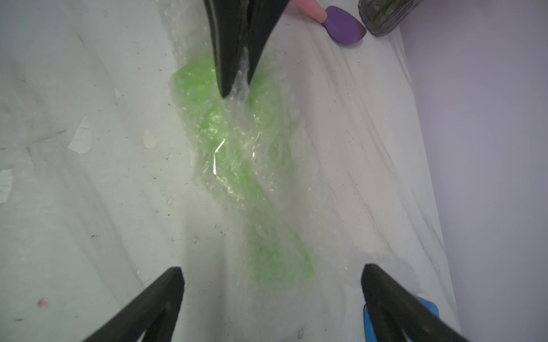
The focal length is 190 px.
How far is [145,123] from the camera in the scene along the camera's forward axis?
0.181 metres

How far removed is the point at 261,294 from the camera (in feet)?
0.686

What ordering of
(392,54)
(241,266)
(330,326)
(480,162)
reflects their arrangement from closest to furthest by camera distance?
(241,266), (330,326), (480,162), (392,54)

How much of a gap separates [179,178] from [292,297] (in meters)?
0.181

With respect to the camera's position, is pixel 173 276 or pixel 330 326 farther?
pixel 330 326

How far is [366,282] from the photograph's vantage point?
93 mm

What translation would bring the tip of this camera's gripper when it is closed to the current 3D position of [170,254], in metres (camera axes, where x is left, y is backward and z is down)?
(0.091, -0.078, 0.023)

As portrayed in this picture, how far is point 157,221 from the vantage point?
0.567 feet

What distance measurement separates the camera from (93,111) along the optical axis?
163 millimetres

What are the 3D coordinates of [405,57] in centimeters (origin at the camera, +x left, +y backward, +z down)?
(-38.3, -54.3, -29.2)

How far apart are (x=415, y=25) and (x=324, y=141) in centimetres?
50.3

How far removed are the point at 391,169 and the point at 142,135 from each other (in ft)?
1.378

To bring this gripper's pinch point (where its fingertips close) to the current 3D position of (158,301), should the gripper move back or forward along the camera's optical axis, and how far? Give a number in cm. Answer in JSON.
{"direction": "back", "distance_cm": 1.9}

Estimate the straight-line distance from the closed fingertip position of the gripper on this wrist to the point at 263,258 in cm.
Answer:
13.0

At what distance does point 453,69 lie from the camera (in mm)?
456

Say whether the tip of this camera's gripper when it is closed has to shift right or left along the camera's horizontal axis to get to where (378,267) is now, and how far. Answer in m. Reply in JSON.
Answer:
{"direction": "right", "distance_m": 0.049}

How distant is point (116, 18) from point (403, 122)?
52.8cm

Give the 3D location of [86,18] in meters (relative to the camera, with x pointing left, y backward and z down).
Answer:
(0.166, -0.172, -0.125)

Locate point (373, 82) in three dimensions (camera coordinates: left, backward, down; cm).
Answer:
(-21.9, -40.8, -16.8)

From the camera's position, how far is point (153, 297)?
7.4 centimetres

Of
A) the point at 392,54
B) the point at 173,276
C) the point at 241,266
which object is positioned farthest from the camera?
the point at 392,54

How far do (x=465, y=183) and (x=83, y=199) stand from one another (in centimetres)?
65.3

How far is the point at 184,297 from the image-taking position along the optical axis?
0.173 metres

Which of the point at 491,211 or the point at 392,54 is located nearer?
the point at 491,211

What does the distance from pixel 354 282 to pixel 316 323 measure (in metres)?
0.084

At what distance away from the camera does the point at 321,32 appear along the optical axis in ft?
1.135
